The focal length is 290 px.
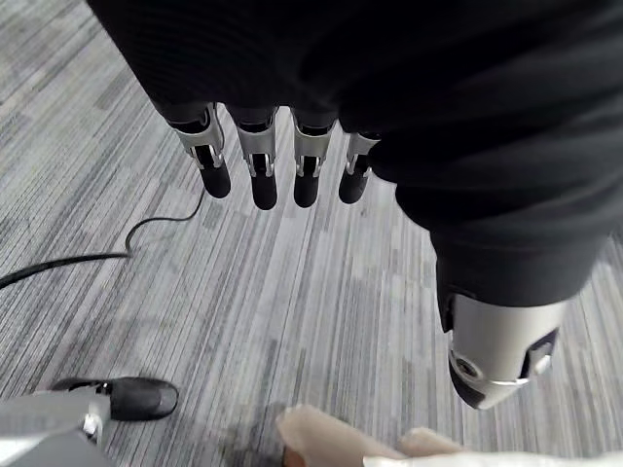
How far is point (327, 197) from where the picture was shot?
83.2 cm

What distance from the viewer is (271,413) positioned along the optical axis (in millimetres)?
557

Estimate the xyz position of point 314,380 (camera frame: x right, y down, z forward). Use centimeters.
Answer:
(-0.9, 28.5, 60.6)

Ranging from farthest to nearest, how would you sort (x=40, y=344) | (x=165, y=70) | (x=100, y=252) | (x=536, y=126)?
(x=100, y=252)
(x=40, y=344)
(x=165, y=70)
(x=536, y=126)

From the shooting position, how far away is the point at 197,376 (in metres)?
0.541

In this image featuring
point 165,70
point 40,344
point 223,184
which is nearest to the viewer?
point 165,70

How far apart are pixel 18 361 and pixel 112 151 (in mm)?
433

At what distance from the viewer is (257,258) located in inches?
26.55

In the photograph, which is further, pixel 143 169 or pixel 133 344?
pixel 143 169

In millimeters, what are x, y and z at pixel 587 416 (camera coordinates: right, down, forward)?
(799, 521, 867)

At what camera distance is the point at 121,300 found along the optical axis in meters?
0.545

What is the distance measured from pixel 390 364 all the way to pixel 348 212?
1.332 feet

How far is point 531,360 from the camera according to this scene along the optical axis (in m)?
0.078

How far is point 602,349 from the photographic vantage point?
1.052 metres

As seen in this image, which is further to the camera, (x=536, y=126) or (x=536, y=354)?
(x=536, y=354)

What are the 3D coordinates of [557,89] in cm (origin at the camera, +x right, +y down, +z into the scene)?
(3.1, -2.0, 3.8)

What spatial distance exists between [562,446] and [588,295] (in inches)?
26.26

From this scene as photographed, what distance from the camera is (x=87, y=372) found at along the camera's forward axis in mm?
485

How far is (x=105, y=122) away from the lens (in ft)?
2.216

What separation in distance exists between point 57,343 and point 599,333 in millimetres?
1604

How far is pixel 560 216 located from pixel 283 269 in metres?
0.649

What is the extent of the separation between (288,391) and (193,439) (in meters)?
0.178

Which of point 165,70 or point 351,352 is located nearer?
point 165,70
